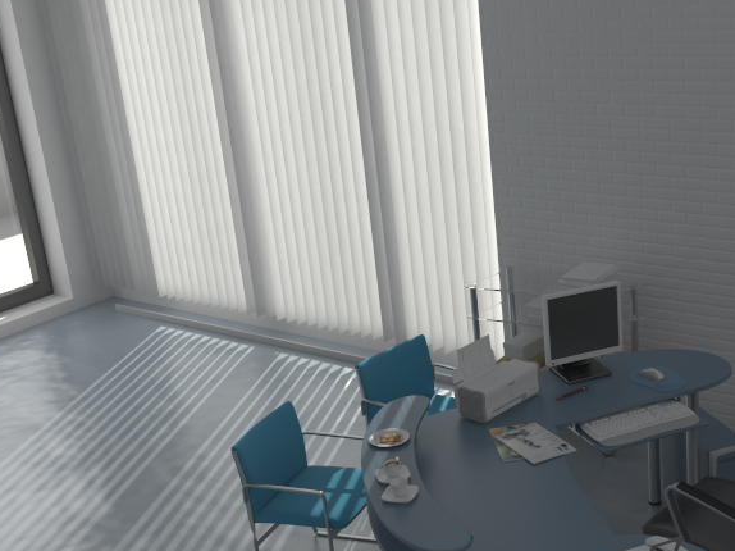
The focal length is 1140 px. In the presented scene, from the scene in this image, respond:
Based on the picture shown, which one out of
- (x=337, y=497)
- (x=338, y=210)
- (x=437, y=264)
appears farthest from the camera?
(x=338, y=210)

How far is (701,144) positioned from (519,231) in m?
1.25

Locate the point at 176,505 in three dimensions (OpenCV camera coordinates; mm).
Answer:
(-997, 1201, 5955)

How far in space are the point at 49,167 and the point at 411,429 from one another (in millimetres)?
5578

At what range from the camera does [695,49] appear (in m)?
5.38

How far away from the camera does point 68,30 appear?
876cm

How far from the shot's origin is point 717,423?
17.0 ft

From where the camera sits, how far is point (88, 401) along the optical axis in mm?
7471

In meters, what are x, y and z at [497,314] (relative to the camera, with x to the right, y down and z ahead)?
(0.71, 0.21, 6.20)

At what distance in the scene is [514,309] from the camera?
625 centimetres

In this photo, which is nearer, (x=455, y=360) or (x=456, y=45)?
(x=456, y=45)

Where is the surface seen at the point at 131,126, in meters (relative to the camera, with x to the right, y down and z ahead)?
(-1.74, -1.10, 8.55)

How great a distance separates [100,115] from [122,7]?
937mm

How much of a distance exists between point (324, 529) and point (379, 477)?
1609mm

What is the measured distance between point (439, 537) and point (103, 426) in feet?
12.9

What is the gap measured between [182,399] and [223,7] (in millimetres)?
2556

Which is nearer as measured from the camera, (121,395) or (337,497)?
(337,497)

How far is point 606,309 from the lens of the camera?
4.96 meters

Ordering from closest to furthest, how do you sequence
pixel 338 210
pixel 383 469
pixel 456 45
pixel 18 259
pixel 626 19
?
pixel 383 469 → pixel 626 19 → pixel 456 45 → pixel 338 210 → pixel 18 259

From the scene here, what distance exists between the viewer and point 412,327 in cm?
731

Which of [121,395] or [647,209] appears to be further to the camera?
[121,395]

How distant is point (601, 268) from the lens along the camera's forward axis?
5867 mm

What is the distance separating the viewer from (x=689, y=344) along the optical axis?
231 inches
